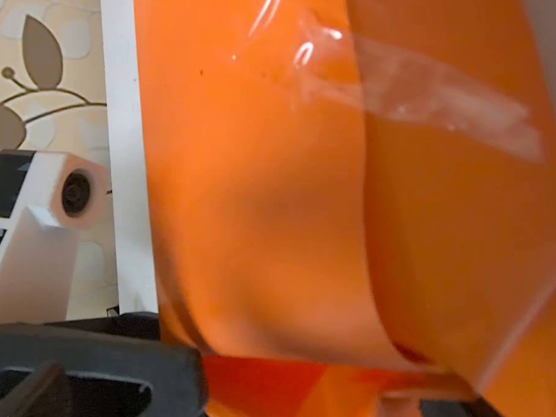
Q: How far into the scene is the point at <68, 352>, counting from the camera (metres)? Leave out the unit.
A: 0.134
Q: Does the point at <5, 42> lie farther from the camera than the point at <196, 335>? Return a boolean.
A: true
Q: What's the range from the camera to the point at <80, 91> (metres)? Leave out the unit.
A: 0.644
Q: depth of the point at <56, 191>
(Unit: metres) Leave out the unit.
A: 0.184
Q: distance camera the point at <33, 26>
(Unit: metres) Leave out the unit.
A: 0.593
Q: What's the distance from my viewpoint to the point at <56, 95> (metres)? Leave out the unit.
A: 0.624
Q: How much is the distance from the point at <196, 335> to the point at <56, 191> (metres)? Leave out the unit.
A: 0.104
